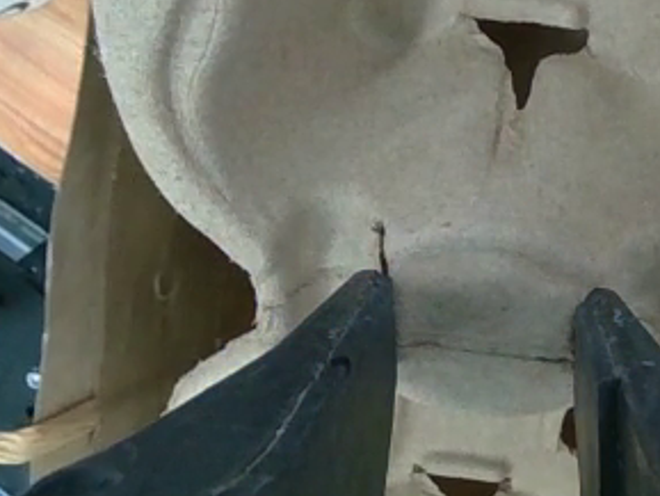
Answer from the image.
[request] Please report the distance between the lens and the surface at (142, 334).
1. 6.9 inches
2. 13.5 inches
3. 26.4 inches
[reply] 1.
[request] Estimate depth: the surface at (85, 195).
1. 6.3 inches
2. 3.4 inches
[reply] 1.
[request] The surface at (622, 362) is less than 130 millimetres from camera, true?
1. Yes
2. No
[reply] 1.
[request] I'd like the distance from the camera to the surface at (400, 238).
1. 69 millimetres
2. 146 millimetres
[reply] 2.
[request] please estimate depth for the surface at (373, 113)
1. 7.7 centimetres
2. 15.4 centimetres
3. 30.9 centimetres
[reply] 2.
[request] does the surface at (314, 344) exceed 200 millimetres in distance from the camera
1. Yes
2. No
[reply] 2.
